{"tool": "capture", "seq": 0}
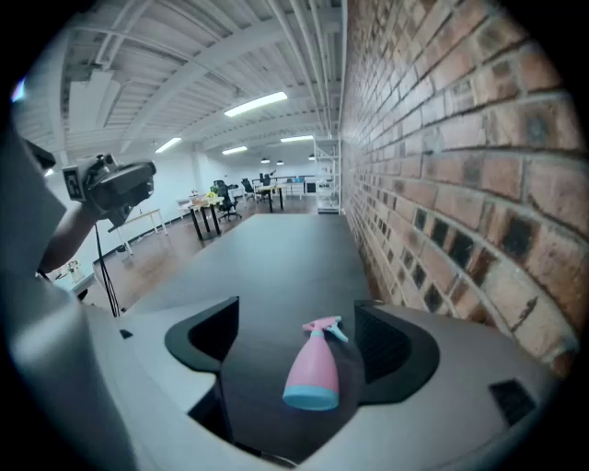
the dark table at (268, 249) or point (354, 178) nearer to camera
The dark table at (268, 249)
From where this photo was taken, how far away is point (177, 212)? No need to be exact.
4.3 m
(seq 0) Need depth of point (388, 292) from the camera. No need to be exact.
0.4 m
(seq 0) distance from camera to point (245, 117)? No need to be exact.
3.3 m
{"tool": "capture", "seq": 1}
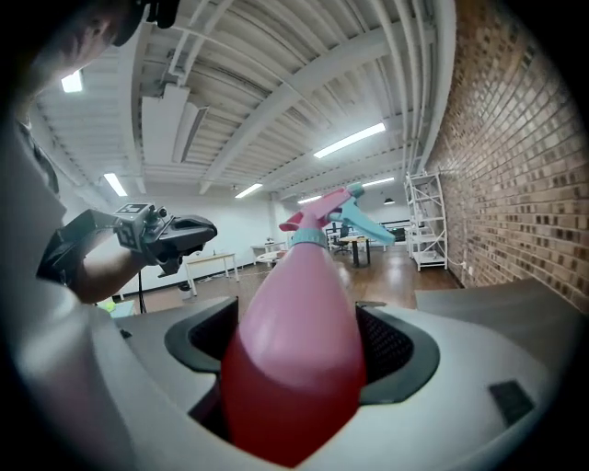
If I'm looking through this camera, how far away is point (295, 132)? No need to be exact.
2.3 m
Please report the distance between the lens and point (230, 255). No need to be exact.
3.3 m
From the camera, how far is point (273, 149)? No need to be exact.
2.8 m
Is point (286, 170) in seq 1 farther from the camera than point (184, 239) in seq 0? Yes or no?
Yes
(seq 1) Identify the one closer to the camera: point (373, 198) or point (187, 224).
Point (187, 224)
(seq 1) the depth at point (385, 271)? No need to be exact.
2.7 m
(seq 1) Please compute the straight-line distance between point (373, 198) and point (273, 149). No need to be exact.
4.5 m
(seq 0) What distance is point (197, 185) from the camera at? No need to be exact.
5.0 m
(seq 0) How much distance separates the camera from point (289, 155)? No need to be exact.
5.2 m
